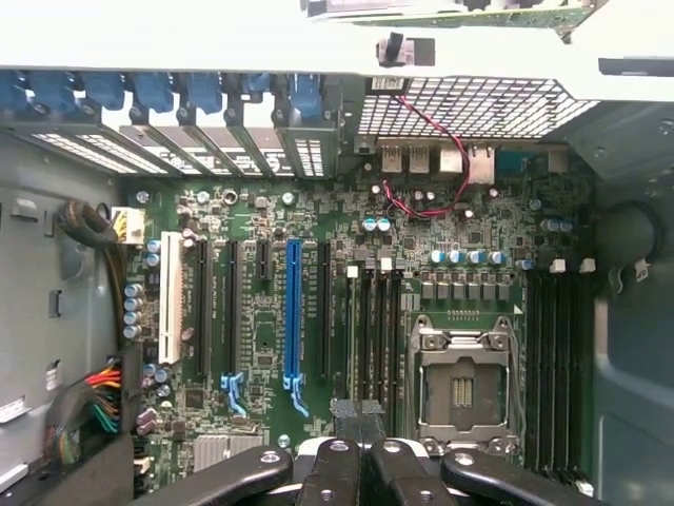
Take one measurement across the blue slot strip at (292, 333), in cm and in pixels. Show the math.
True size ≈ 11.1 cm
Edges: (289, 239), (296, 409)
Size in the image = √((296 - 289)² + (409 - 239)²) = 170 px
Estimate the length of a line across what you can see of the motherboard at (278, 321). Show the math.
True size ≈ 27.8 cm
Edges: (125, 333), (530, 304)
Size in the image = √((530 - 125)² + (333 - 304)²) = 406 px
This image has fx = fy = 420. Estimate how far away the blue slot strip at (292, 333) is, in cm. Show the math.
Depth = focal length × true size / size in the image = 420 × 11.1 / 170 = 27.4 cm
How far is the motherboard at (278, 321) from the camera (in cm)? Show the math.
Depth = focal length × true size / size in the image = 420 × 27.8 / 406 = 28.8 cm
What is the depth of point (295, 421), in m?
0.285
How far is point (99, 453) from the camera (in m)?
0.225
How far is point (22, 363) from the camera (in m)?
0.203
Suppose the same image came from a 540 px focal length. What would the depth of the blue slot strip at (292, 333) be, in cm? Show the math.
Depth = focal length × true size / size in the image = 540 × 11.1 / 170 = 35.3 cm
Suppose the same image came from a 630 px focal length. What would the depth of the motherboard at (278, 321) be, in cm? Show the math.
Depth = focal length × true size / size in the image = 630 × 27.8 / 406 = 43.1 cm
